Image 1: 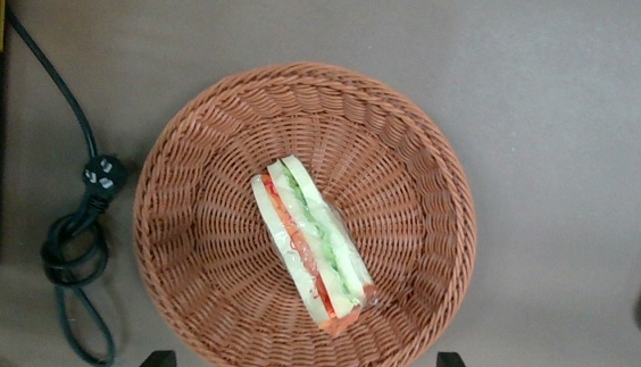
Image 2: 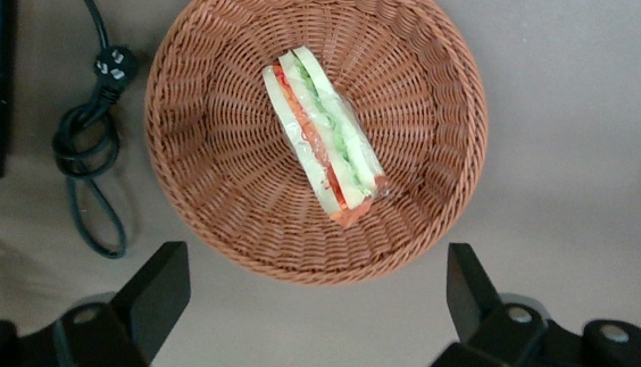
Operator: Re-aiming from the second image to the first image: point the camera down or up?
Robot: Up.
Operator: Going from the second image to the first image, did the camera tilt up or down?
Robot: Up.
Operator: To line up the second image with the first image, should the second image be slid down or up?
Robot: Down.
